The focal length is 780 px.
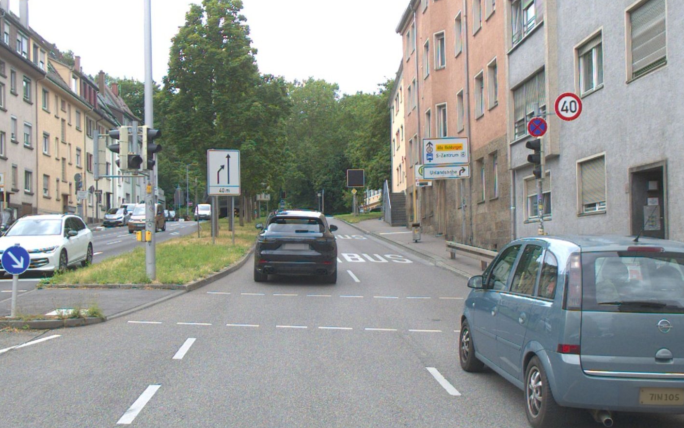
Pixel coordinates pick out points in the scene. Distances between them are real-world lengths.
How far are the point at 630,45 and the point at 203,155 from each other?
21.0 meters

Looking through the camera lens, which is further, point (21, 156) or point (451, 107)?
point (21, 156)

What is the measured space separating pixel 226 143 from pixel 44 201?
29.2 meters

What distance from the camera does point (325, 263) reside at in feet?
56.7

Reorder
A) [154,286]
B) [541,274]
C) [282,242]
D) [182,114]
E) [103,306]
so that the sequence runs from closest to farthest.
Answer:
[541,274] → [103,306] → [154,286] → [282,242] → [182,114]

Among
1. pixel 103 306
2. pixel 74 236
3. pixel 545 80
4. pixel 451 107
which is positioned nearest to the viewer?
pixel 103 306

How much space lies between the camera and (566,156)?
2047 centimetres

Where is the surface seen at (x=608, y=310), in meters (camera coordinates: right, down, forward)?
(2.00, 0.69, 5.95)

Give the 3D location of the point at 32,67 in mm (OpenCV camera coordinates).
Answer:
(-20874, -9412, 52190)

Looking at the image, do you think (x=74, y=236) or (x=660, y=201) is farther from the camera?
(x=74, y=236)

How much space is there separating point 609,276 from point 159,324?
7.55 m

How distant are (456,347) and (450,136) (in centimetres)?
2477

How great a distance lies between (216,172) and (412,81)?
63.8 ft

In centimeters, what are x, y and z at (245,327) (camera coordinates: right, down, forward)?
(-147, 163, 1175)

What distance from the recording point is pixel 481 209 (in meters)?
29.5

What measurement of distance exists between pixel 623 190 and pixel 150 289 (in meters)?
10.2

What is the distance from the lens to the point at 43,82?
56118mm

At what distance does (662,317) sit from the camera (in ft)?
17.4

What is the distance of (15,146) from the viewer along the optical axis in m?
50.0

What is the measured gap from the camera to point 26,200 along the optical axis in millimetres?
52033

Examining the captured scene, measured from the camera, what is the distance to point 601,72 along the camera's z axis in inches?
740

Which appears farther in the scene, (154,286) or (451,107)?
(451,107)

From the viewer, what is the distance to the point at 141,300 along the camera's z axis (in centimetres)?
1431
